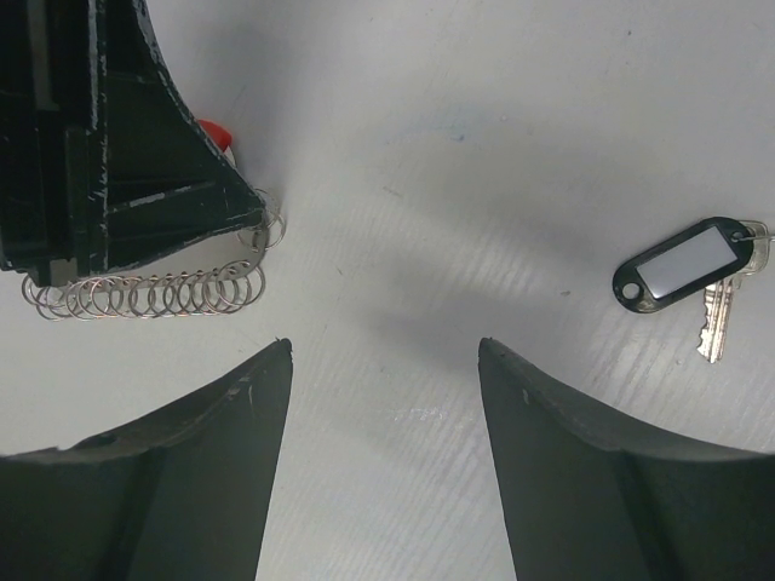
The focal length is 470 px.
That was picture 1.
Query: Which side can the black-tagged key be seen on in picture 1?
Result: Right.
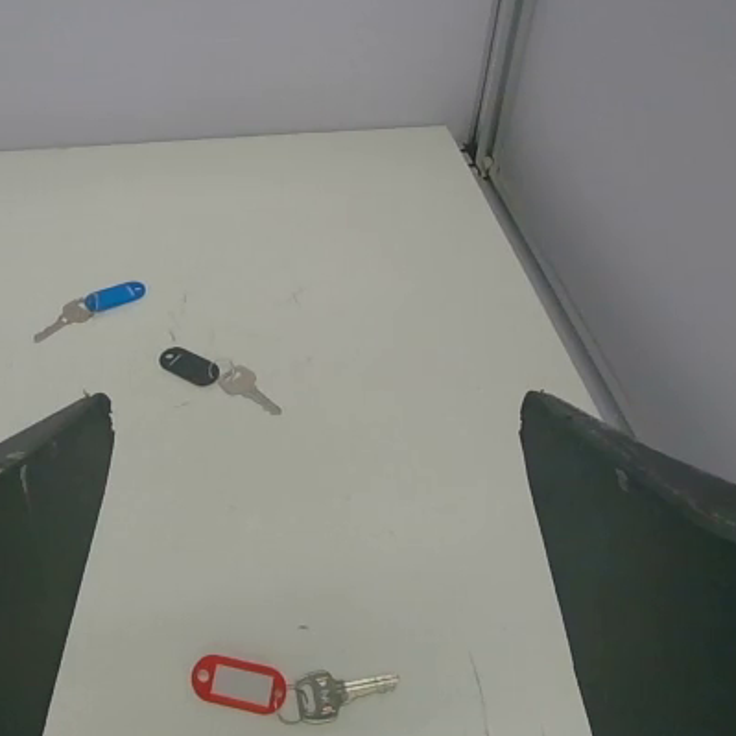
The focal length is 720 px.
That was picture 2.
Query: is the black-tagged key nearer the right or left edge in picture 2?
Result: Left.
